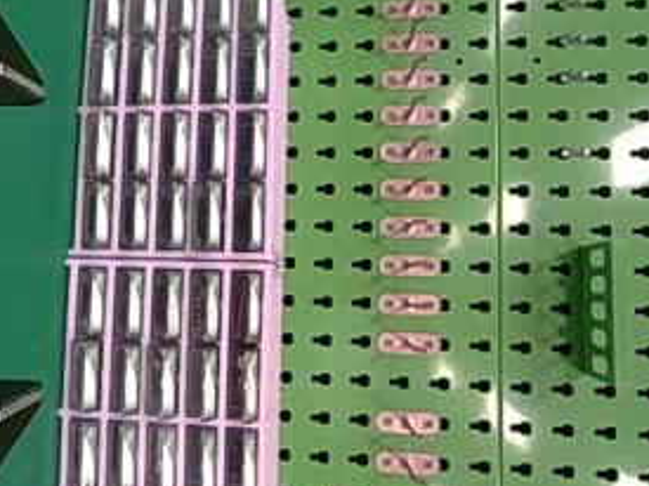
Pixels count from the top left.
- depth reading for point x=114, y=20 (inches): 21
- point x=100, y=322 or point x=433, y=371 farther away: point x=433, y=371
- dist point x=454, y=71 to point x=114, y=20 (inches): 17
